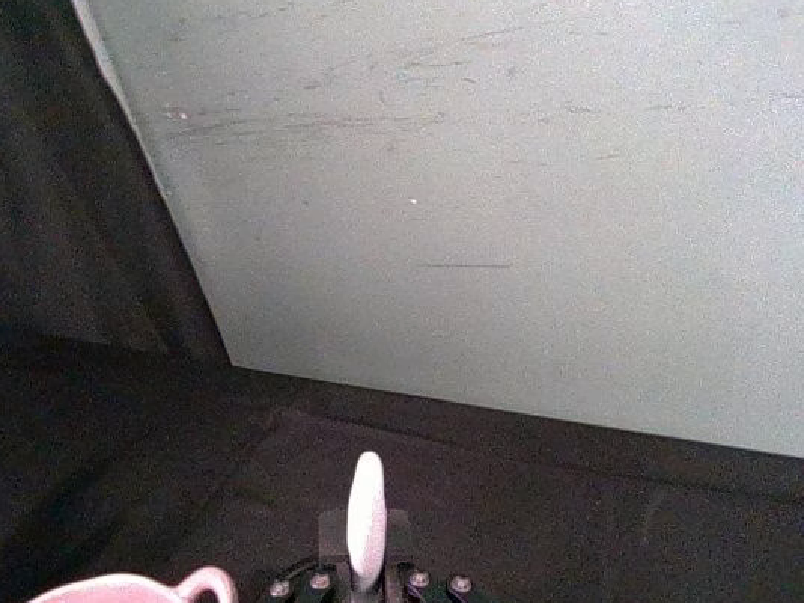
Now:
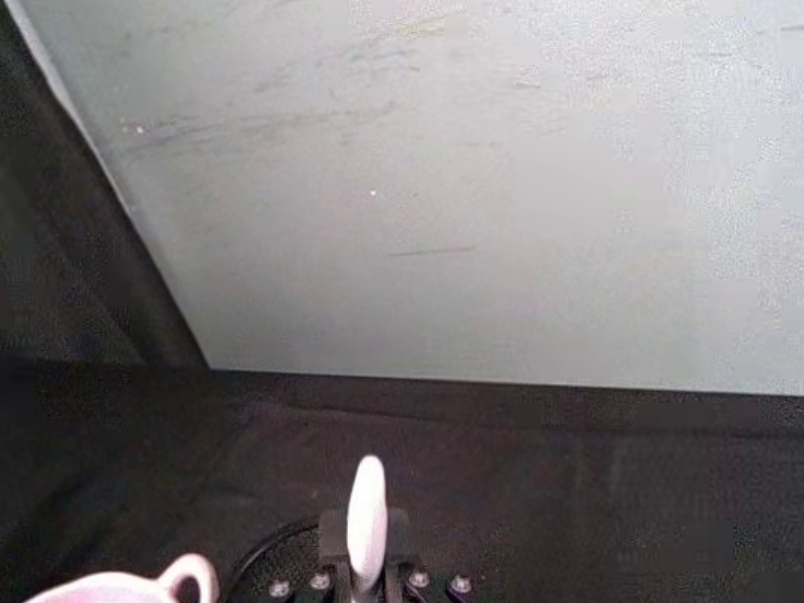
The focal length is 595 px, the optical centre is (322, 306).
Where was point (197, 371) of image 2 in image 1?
[220, 367]
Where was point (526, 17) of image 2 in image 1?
[591, 39]
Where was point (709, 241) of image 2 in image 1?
[757, 285]
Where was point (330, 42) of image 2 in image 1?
[385, 47]
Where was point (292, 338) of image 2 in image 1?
[315, 338]
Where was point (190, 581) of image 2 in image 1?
[209, 594]
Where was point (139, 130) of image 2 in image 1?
[182, 116]
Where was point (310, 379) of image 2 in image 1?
[337, 390]
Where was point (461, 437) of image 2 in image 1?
[489, 469]
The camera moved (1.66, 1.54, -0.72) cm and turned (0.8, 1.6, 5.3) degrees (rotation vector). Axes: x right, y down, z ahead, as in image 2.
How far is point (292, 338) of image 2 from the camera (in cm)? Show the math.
Match in image 1: (315, 338)
Lens distortion: small
With the camera's turn undone = (315, 338) rotated by (-0.8, -1.6, -5.3) degrees = (302, 348)
Parallax in x = 302 − 292 = 10 px
Pixels from centre = 302 − 322 = -20 px
Depth = (focal length × move right − pixels from centre × move ahead) / parallax = (595 × 1.66 − (-20) × (-0.72)) / 10 = (987.7 − 14.4) / 10 = 973.3 / 10 = 97.3 cm
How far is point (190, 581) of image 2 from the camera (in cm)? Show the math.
Match in image 1: (209, 594)
Lens distortion: small
With the camera's turn undone = (209, 594) rotated by (-0.8, -1.6, -5.3) degrees = (219, 616)
Parallax in y = 616 − 581 = 35 px
Pixels from centre = 616 − 306 = 310 px
Depth = (focal length × move down − pixels from centre × move ahead) / parallax = (595 × 1.54 − 310 × (-0.72)) / 35 = (916.3 − (-223.2)) / 35 = 1139.5 / 35 = 32.6 cm
